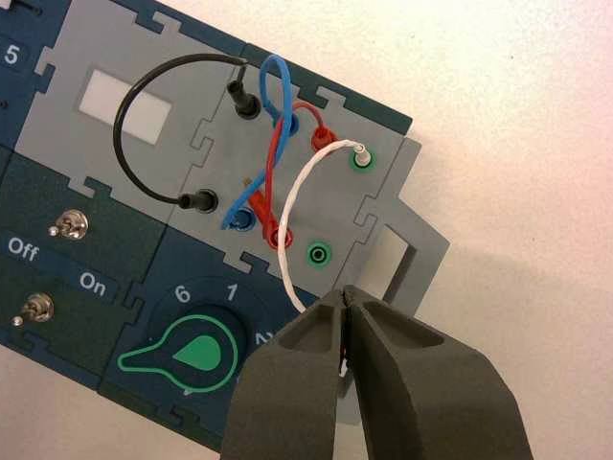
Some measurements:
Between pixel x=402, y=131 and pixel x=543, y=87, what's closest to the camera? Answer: Of pixel x=402, y=131 and pixel x=543, y=87, the camera is closer to pixel x=402, y=131.
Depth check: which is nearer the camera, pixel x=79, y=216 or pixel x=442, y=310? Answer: Comparing pixel x=79, y=216 with pixel x=442, y=310, the nearer to the camera is pixel x=79, y=216.
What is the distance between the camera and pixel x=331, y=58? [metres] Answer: The estimated depth of pixel x=331, y=58 from the camera is 0.298 metres.
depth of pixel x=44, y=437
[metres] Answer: The distance from the camera to pixel x=44, y=437 is 0.336 metres.
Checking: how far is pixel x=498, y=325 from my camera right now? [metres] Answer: The distance from the camera to pixel x=498, y=325 is 0.299 metres.
